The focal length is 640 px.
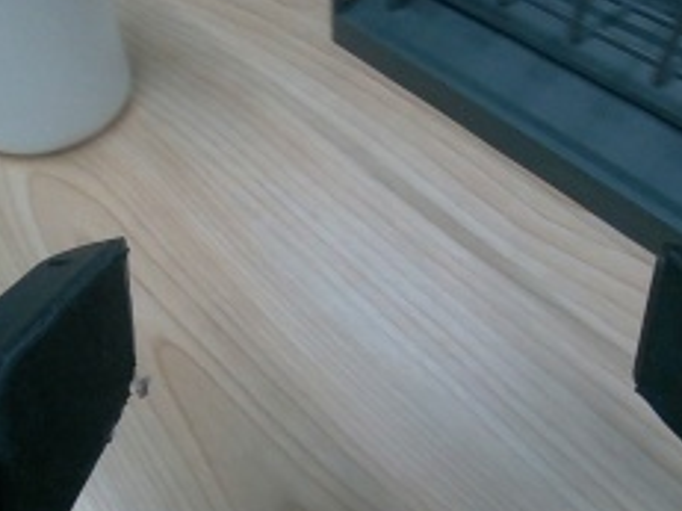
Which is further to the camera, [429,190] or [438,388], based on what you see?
[429,190]

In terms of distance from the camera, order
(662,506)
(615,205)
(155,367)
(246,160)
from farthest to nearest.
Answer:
(246,160) → (615,205) → (155,367) → (662,506)

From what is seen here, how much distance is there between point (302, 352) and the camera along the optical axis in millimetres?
178

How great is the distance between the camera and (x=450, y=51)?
9.20 inches

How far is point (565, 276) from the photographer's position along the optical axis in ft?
0.63

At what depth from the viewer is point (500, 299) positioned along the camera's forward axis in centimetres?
18.7

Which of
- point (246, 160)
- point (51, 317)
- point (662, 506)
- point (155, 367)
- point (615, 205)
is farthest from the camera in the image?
point (246, 160)

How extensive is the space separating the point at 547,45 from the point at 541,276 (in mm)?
83

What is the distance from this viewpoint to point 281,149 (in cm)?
22.8

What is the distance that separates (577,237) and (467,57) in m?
0.08

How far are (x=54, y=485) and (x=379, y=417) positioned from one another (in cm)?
10.4

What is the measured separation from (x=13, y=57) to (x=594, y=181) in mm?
183

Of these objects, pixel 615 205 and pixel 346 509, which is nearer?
pixel 346 509

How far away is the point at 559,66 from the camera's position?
220 mm

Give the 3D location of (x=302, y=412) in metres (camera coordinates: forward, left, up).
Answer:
(0.167, 0.010, -0.041)

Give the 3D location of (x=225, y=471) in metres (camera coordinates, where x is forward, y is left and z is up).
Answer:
(0.158, 0.028, -0.053)

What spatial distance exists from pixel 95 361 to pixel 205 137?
16.2 centimetres

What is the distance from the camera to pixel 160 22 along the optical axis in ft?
0.92

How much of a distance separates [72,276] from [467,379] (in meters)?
0.12

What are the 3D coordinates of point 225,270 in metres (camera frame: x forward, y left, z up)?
(0.195, 0.035, -0.004)

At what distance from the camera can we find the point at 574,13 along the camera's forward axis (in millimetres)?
212

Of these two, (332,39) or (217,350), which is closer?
(217,350)

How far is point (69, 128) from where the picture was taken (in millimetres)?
220
